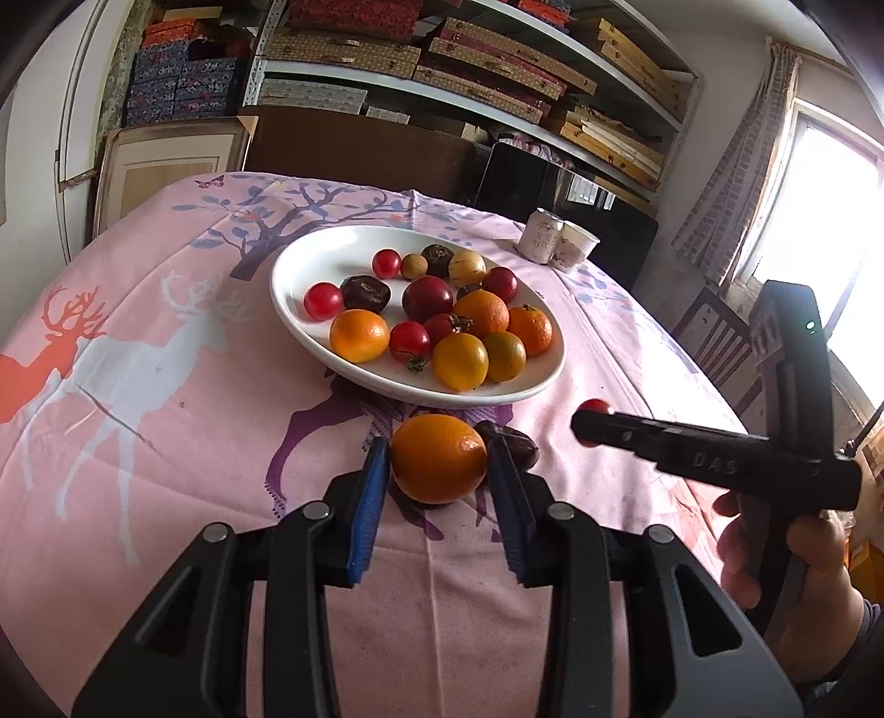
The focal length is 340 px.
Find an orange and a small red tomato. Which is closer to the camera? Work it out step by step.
Orange: pixel (437, 454), depth ≈ 11.2 cm
Small red tomato: pixel (324, 300), depth ≈ 23.4 cm
Comparison: 11.2 < 23.4
Answer: orange
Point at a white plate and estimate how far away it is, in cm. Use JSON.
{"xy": [332, 255], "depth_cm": 30.8}
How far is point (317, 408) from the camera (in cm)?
19.4
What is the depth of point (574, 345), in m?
0.368
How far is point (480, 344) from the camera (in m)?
0.227
